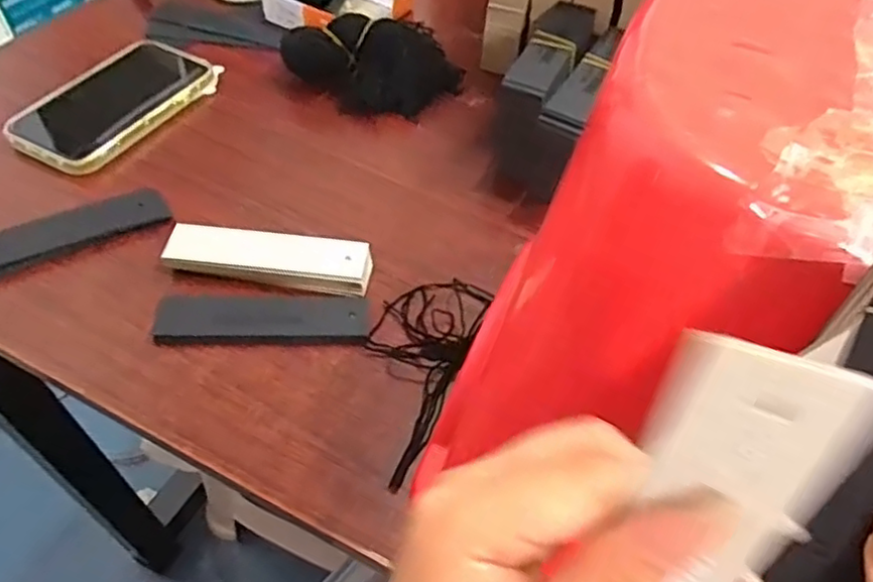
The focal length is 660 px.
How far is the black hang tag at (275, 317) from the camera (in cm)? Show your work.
Endpoints: (154, 320), (370, 320)
Real span ≈ 13.3 cm
Span in the image = 370 - 154 = 216 px
Distance from the camera = focal length · real span / span in the image = 660 · 13.3 / 216 = 40.6 cm
